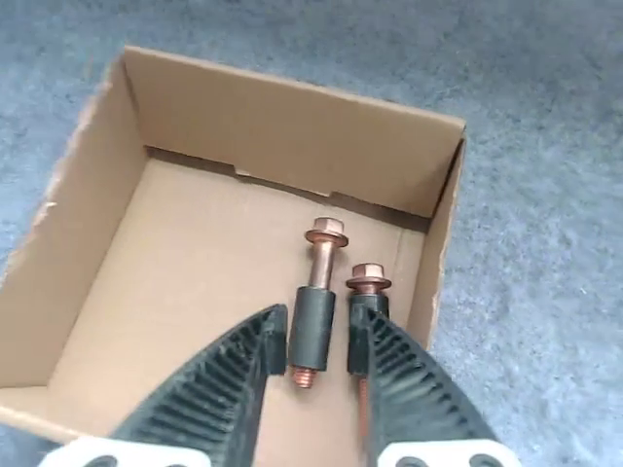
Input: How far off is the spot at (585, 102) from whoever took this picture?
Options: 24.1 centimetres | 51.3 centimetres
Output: 24.1 centimetres
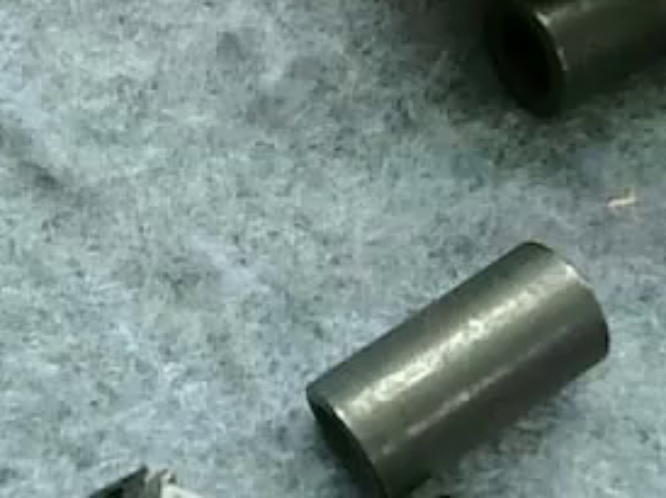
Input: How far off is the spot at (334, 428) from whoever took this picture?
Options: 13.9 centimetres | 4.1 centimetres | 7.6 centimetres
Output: 13.9 centimetres
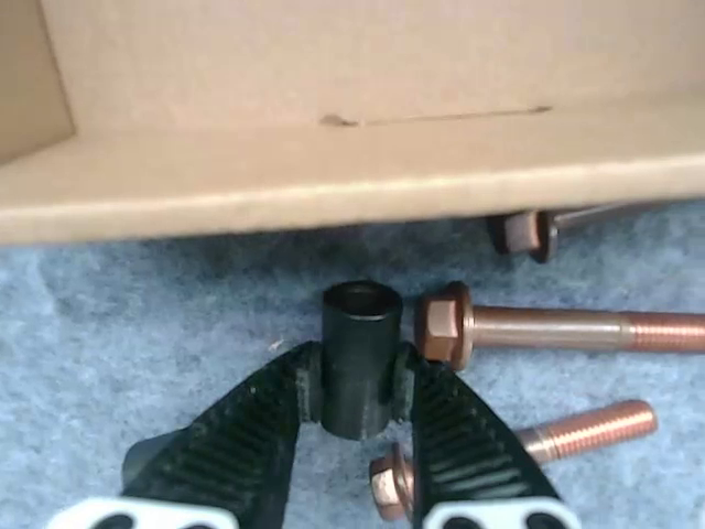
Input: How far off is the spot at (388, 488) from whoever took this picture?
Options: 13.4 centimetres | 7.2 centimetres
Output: 13.4 centimetres
